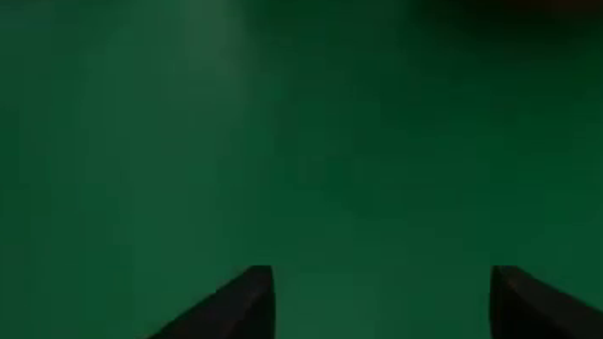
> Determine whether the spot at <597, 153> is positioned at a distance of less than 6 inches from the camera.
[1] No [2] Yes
1
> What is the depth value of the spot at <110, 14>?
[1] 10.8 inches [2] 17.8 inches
2
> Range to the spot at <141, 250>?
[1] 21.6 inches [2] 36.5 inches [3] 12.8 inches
3
